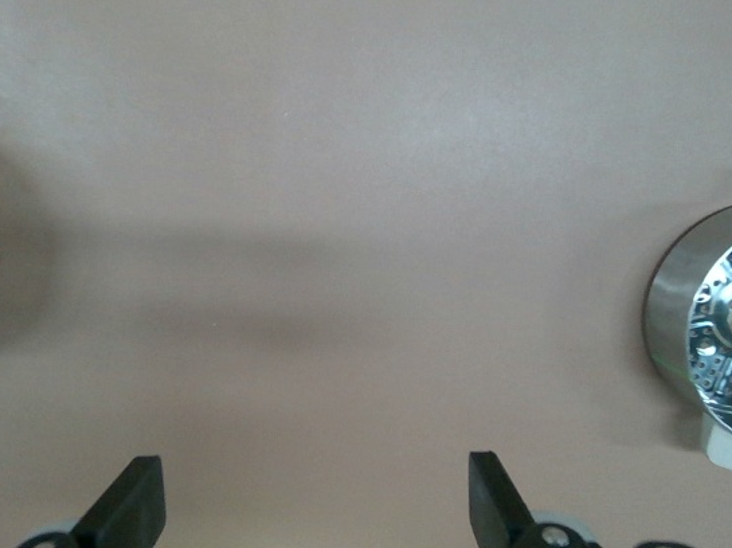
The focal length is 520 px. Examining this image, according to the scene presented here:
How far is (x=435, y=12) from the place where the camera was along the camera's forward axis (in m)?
0.509

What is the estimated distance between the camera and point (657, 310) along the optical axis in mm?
542

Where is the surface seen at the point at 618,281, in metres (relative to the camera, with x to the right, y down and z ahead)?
(0.268, 0.008, 0.556)

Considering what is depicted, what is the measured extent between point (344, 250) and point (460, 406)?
0.715ft

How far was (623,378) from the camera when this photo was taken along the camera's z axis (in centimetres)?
57.6

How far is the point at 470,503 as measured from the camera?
15.6cm

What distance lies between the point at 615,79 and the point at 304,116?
313 mm

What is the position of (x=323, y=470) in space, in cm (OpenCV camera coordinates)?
(-5.0, 22.9, 60.4)

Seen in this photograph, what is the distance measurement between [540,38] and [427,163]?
6.39 inches

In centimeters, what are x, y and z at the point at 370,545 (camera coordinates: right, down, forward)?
(0.5, 32.6, 62.2)

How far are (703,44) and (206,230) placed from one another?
0.534 metres

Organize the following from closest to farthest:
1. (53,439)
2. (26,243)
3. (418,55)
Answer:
(418,55) → (26,243) → (53,439)

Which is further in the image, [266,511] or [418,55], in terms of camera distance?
[266,511]

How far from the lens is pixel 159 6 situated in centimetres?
51.3

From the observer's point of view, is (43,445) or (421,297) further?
(43,445)

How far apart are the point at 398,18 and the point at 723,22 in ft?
1.031

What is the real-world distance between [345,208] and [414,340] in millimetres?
162

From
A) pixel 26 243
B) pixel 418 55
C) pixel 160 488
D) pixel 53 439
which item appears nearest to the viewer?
pixel 160 488

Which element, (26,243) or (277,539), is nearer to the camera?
(26,243)

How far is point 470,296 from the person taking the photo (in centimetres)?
56.2

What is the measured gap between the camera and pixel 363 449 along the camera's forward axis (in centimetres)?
59.8

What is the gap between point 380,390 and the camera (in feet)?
1.918

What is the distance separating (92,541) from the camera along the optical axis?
11.1cm
